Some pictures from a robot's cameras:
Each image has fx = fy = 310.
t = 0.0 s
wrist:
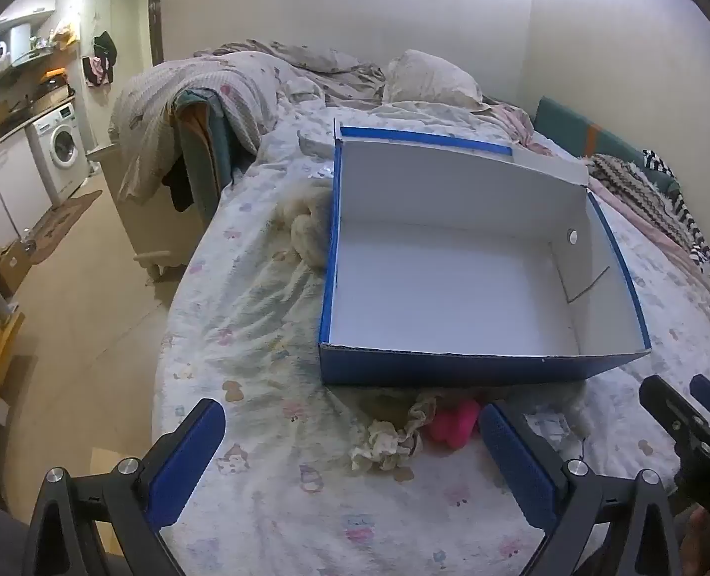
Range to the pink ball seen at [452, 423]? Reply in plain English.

Looking through the camera, the pink ball seen at [452, 423] is about 9.1 inches away.

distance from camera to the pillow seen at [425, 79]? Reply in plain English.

The depth of the pillow seen at [425, 79] is 39.7 inches.

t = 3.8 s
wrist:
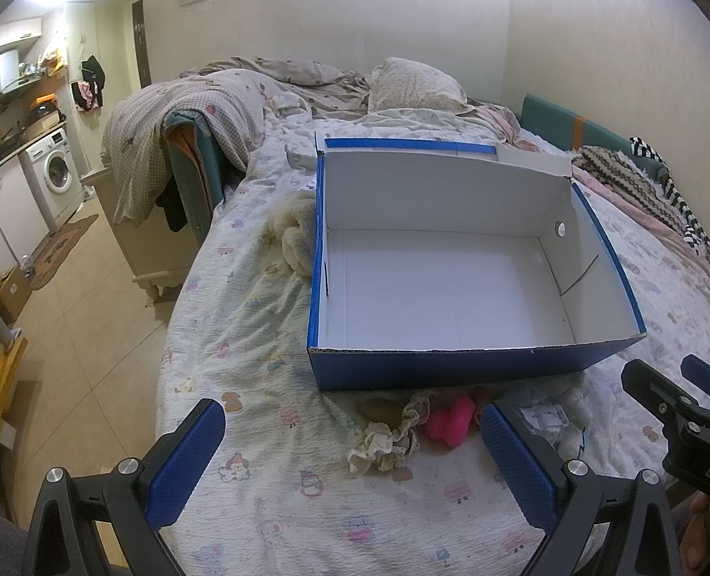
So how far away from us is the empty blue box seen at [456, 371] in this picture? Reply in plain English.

The empty blue box seen at [456, 371] has a depth from the camera of 9.2 inches.

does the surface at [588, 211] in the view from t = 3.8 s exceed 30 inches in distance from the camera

No

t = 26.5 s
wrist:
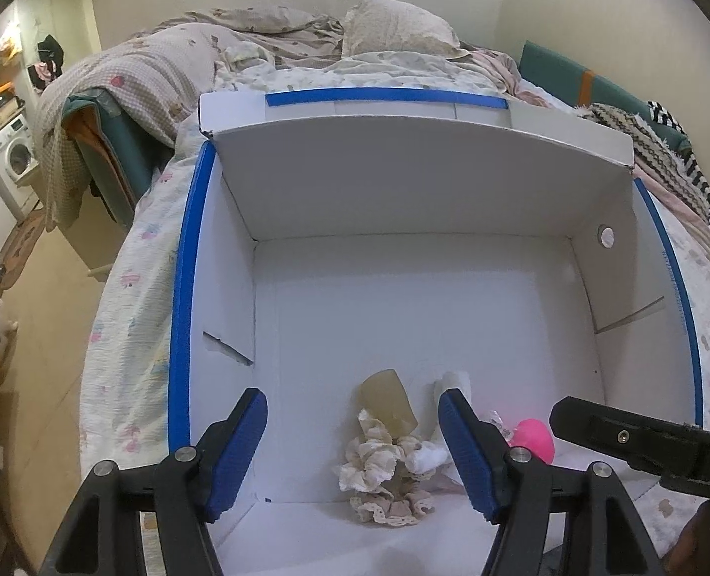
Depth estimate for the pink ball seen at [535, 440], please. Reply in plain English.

Relative to the camera, the pink ball seen at [535, 440] sits at a depth of 6.5 inches.

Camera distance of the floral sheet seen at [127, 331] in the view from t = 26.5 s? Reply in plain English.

The camera's distance to the floral sheet seen at [127, 331] in the view from t = 26.5 s comes out to 9.1 inches.

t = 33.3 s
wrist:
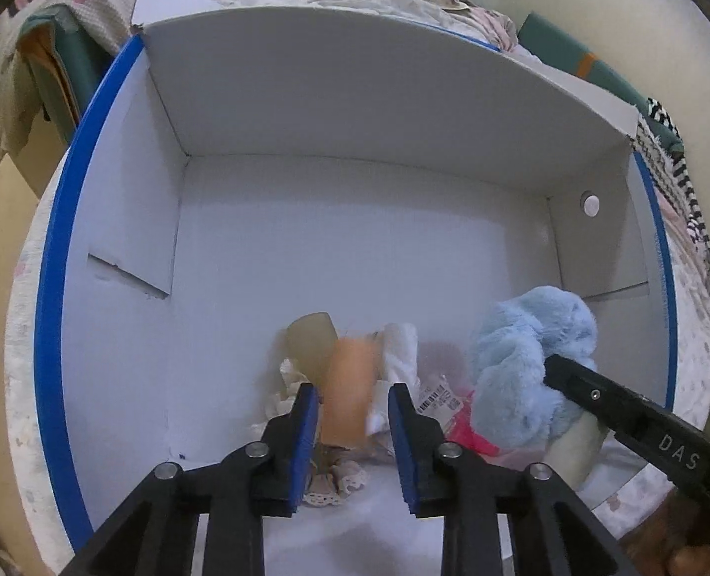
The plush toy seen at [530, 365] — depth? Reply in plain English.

In camera coordinates, the plush toy seen at [530, 365] has a depth of 4.6 inches.

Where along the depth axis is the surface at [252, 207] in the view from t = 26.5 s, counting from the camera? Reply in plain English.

By my estimate, the surface at [252, 207] in the view from t = 26.5 s is 8.4 inches from the camera.

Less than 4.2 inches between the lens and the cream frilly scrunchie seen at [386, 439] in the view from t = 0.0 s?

No

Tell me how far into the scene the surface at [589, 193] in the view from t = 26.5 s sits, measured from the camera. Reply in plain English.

From the lens, the surface at [589, 193] in the view from t = 26.5 s is about 8.0 inches away.

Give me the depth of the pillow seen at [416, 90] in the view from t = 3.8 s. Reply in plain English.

The pillow seen at [416, 90] in the view from t = 3.8 s has a depth from the camera of 41.1 inches.

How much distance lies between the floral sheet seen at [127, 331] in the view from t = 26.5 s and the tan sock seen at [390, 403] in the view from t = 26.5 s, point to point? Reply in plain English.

Measured point to point, the floral sheet seen at [127, 331] in the view from t = 26.5 s and the tan sock seen at [390, 403] in the view from t = 26.5 s are 9.6 inches apart.

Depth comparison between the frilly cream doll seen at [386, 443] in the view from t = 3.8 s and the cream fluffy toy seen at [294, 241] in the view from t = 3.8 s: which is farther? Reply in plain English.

Between the cream fluffy toy seen at [294, 241] in the view from t = 3.8 s and the frilly cream doll seen at [386, 443] in the view from t = 3.8 s, the one that lies farther from the camera is the cream fluffy toy.

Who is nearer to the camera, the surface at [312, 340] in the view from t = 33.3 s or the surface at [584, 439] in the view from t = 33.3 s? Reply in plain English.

Checking the surface at [312, 340] in the view from t = 33.3 s against the surface at [584, 439] in the view from t = 33.3 s, the one with less depth is the surface at [584, 439] in the view from t = 33.3 s.

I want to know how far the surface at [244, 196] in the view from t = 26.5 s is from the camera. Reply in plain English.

The distance from the camera to the surface at [244, 196] in the view from t = 26.5 s is 7.8 inches.

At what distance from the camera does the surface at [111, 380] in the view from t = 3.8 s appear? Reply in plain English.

In camera coordinates, the surface at [111, 380] in the view from t = 3.8 s has a depth of 29.8 inches.

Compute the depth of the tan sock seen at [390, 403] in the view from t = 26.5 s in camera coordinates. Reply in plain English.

Looking through the camera, the tan sock seen at [390, 403] in the view from t = 26.5 s is about 7.4 inches away.

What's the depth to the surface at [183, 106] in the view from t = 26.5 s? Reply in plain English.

From where the picture was taken, the surface at [183, 106] in the view from t = 26.5 s is about 16.7 inches away.

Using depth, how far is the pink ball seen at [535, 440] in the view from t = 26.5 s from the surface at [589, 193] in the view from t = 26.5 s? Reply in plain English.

distance from the pink ball seen at [535, 440] in the view from t = 26.5 s to the surface at [589, 193] in the view from t = 26.5 s is roughly 8.3 inches

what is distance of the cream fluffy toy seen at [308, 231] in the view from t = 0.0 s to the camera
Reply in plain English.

Along the camera's viewing axis, the cream fluffy toy seen at [308, 231] in the view from t = 0.0 s is 14.3 inches out.

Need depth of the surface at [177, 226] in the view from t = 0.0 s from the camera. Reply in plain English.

The surface at [177, 226] in the view from t = 0.0 s appears at a camera distance of 31.9 inches.

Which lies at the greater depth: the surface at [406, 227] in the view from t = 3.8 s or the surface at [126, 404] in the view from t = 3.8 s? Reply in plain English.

From the camera's viewpoint, the farther of the surface at [406, 227] in the view from t = 3.8 s and the surface at [126, 404] in the view from t = 3.8 s is the surface at [126, 404] in the view from t = 3.8 s.

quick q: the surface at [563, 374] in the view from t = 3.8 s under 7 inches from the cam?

No

